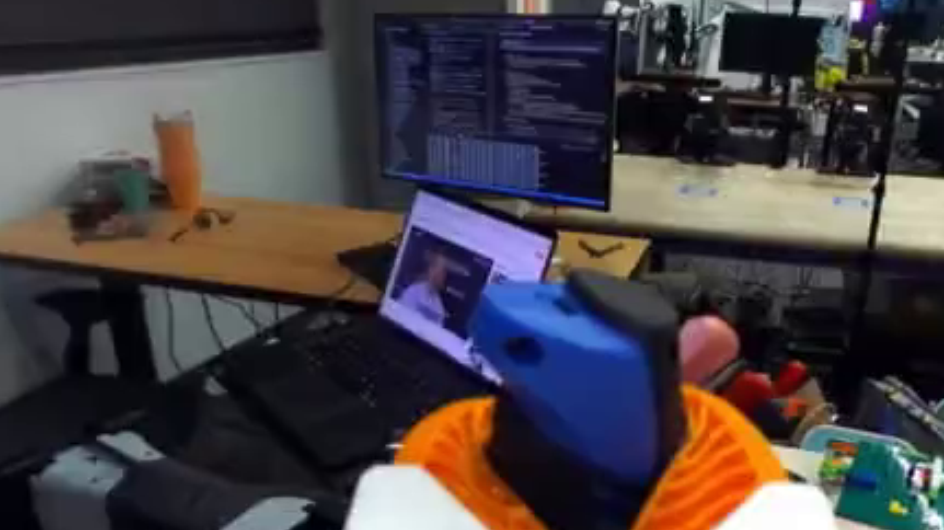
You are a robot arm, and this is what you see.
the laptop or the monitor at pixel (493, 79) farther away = monitor
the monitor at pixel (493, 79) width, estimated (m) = 0.3
